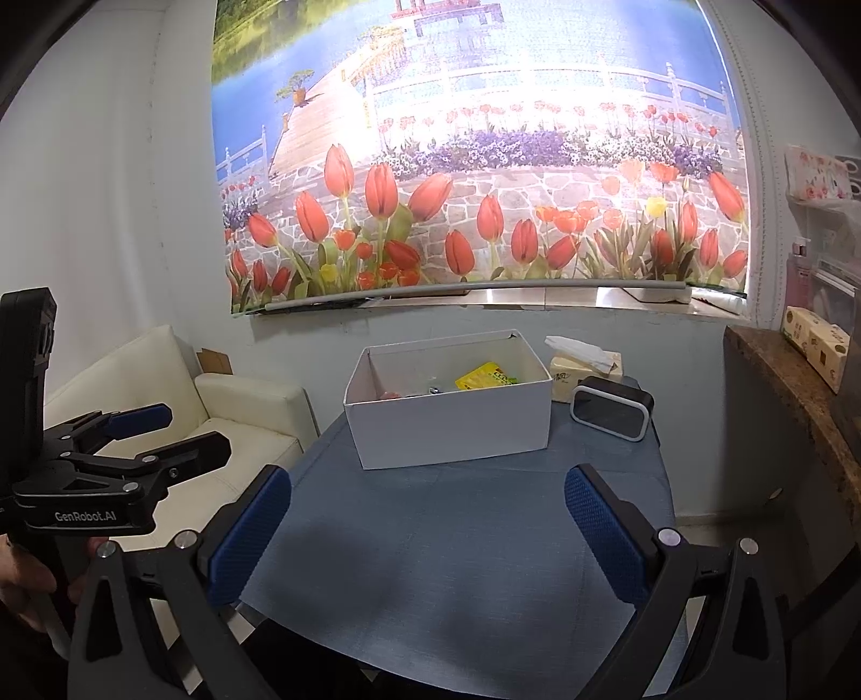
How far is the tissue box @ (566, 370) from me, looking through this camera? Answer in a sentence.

The picture puts the tissue box @ (566, 370) at a depth of 53 cm.

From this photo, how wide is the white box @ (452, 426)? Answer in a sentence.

The white box @ (452, 426) is approximately 28 cm in width.

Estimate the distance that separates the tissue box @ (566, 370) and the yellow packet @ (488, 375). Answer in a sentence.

A straight line from the tissue box @ (566, 370) to the yellow packet @ (488, 375) would be 14 cm long.

